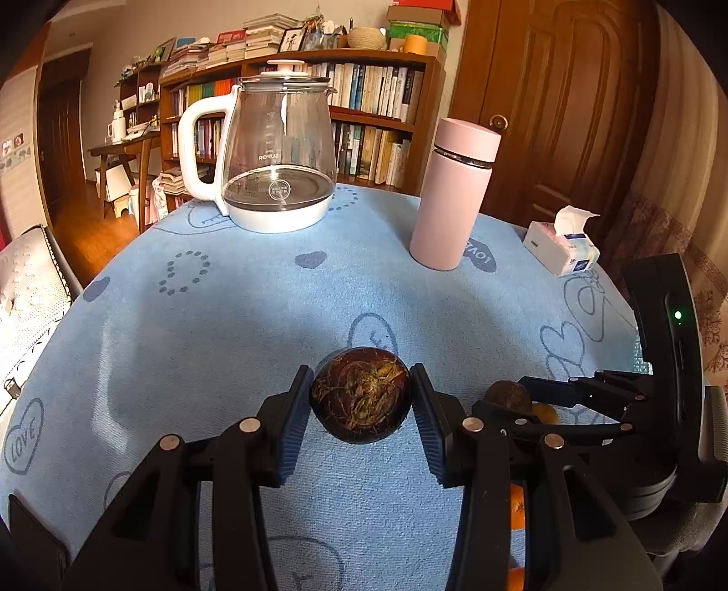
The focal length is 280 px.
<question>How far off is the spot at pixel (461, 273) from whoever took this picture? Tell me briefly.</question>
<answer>The camera sees the spot at pixel (461, 273) at a depth of 30.5 cm.</answer>
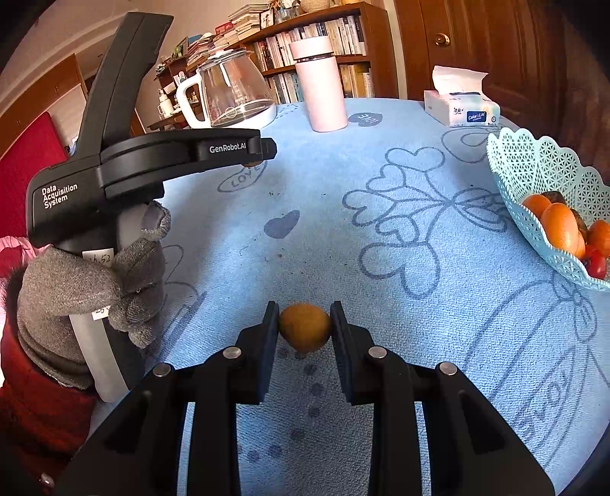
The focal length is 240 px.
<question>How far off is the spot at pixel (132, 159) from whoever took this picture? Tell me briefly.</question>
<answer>The camera sees the spot at pixel (132, 159) at a depth of 6.3 cm.</answer>
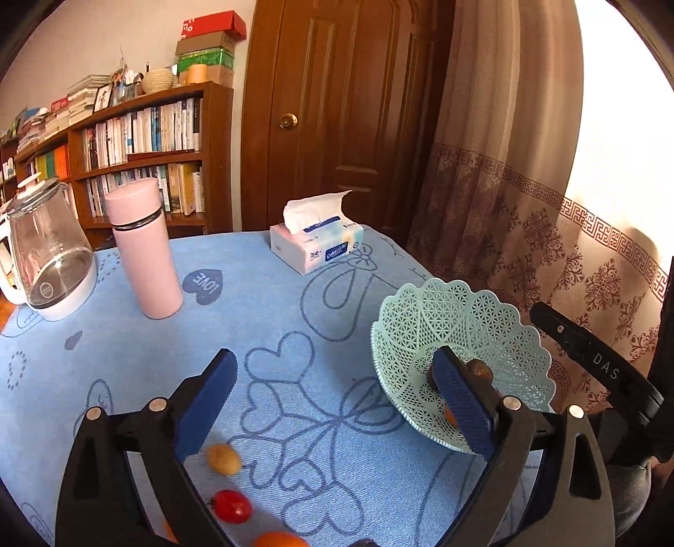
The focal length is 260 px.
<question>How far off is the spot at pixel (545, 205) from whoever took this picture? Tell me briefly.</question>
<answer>The camera sees the spot at pixel (545, 205) at a depth of 58.8 cm.</answer>
